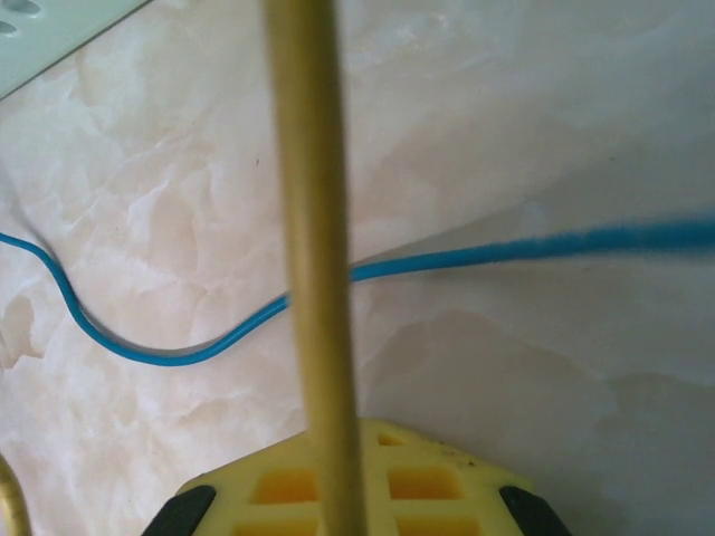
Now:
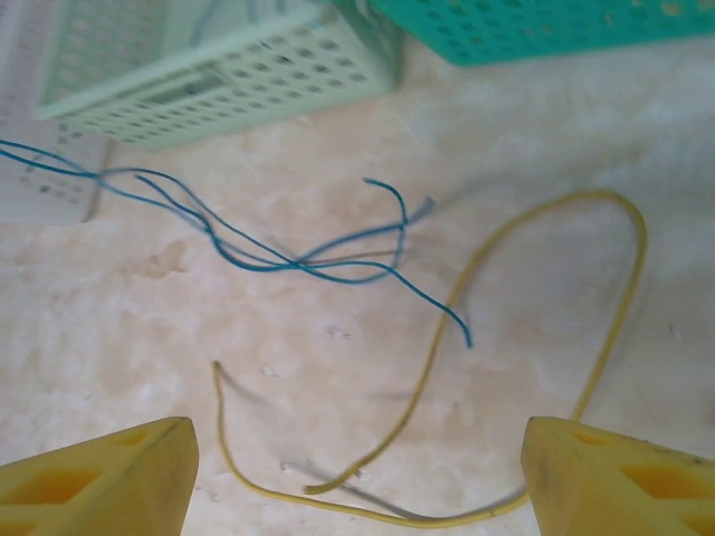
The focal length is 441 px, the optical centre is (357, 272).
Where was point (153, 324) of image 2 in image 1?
[15, 453]
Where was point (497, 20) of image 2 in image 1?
out of view
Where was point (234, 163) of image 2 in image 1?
[73, 131]
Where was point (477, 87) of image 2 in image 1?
out of view
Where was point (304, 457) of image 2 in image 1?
out of view
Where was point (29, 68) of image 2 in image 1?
out of view
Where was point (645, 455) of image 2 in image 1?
on the gripper
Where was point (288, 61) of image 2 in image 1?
out of view
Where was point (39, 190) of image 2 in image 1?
out of view
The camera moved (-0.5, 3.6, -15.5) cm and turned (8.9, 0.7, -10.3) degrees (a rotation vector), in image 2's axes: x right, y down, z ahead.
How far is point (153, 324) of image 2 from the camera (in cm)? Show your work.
Match in image 1: (15, 453)
Lens distortion: small
Corrected for the turn = (15, 453) rotated by (-8.9, -0.7, 10.3) degrees = (-53, 469)
Shift in x = -53 - 153 = -206 px
Pixels from centre = -53 - 357 = -410 px
Depth = (focal length × move right - pixels from centre × move ahead) / shift = (441 × (-0.5) - (-410) × (-15.5)) / (-206) = (-220.5 - 6355) / (-206) = -6575.5 / (-206) = 31.9 cm
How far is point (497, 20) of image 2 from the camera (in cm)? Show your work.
Match in image 1: out of view, so can't triangulate
Estimated depth ≈ 18.3 cm
